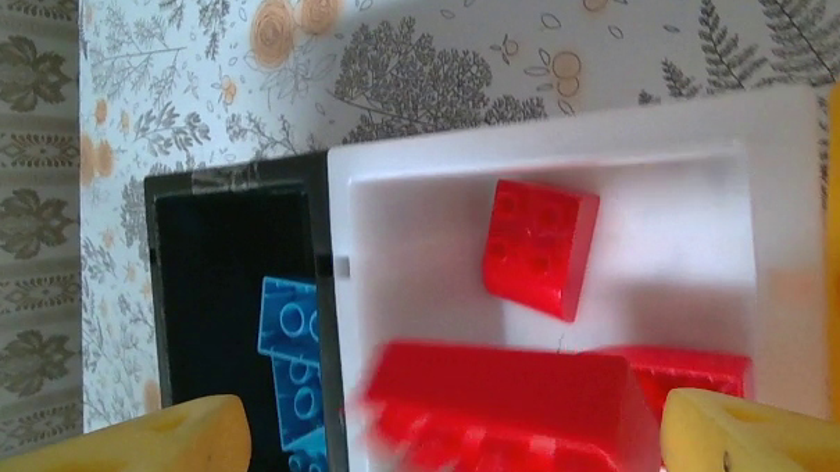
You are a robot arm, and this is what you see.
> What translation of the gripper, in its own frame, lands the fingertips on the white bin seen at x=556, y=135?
Right 0.022 metres; up 0.037 metres; forward 0.043 metres
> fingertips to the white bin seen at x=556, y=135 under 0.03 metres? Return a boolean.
False
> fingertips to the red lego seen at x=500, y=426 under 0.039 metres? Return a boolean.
True
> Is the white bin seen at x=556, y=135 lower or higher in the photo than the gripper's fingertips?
Higher
